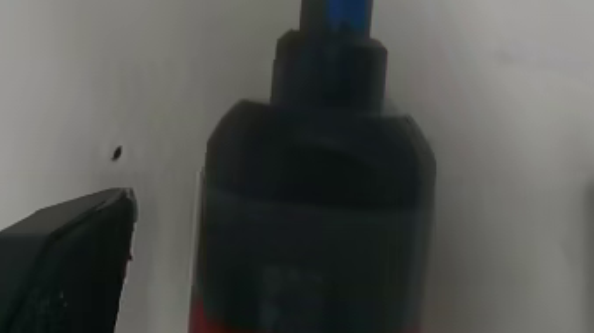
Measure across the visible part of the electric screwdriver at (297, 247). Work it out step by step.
Actual size: about 3.1 cm
Opposite edges: (197, 238), (425, 259)
Apparent size = sqrt((425 - 197)^2 + (259 - 238)^2) = 229 px
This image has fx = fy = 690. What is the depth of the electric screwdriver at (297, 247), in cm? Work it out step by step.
Distance from the camera = focal length * actual size / apparent size = 690 * 3.1 / 229 = 9.3 cm
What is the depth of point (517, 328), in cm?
11.2
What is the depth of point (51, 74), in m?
0.12
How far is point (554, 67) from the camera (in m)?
0.11
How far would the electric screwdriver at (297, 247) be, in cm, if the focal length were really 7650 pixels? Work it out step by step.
Distance from the camera = focal length * actual size / apparent size = 7650 * 3.1 / 229 = 103.6 cm
